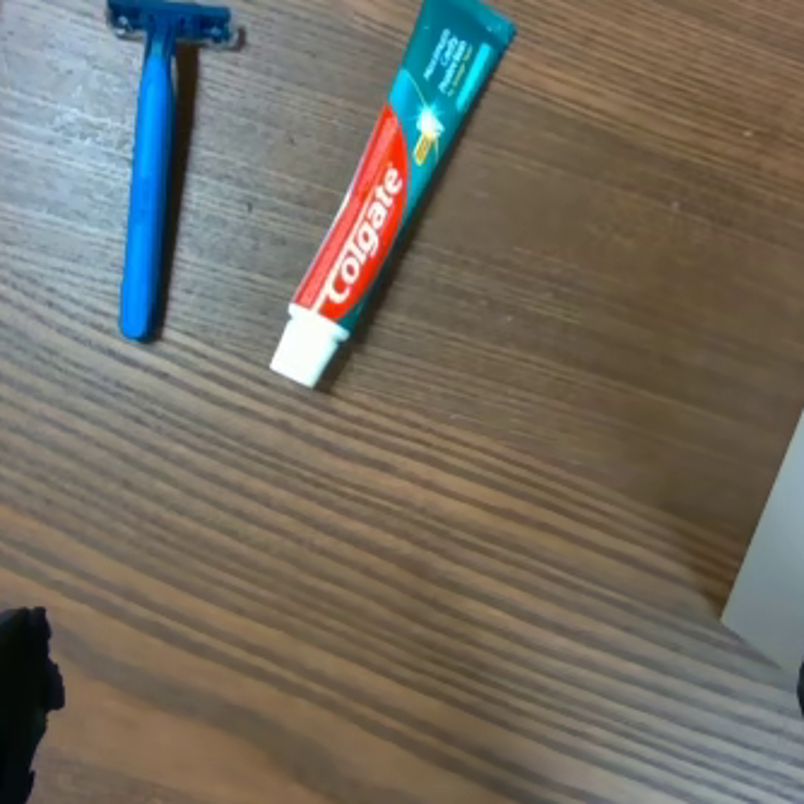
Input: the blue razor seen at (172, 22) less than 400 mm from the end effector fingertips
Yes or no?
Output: Yes
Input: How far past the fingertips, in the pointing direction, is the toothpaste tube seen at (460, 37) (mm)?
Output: 214 mm
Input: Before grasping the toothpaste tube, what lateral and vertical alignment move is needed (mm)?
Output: Right: 10 mm and up: 58 mm
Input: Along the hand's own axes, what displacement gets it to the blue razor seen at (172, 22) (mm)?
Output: Left: 85 mm, up: 63 mm and forward: 210 mm
